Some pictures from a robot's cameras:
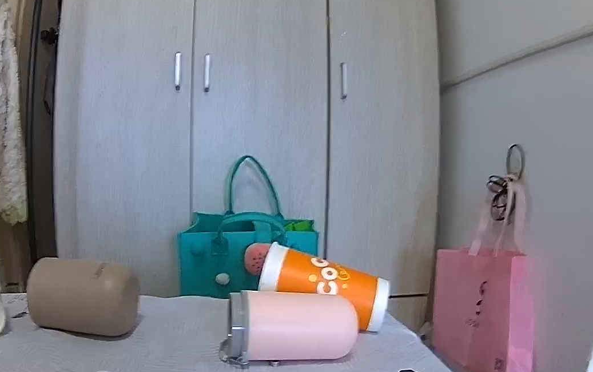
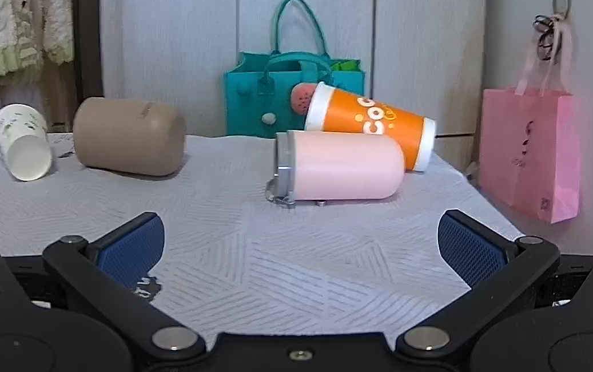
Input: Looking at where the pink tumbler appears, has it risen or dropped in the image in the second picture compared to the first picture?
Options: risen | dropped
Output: risen
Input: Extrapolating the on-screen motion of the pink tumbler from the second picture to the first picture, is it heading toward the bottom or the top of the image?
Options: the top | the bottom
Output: the bottom
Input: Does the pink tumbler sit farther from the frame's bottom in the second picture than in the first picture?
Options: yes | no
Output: yes
